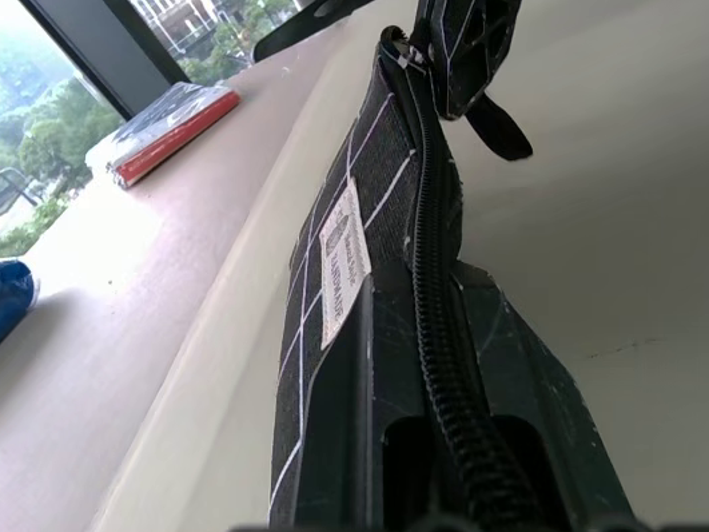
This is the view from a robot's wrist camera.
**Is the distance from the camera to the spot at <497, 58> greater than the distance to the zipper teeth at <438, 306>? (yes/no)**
Yes.

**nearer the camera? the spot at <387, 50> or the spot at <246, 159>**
The spot at <387, 50>.

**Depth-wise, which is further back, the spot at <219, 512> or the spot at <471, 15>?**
The spot at <219, 512>.

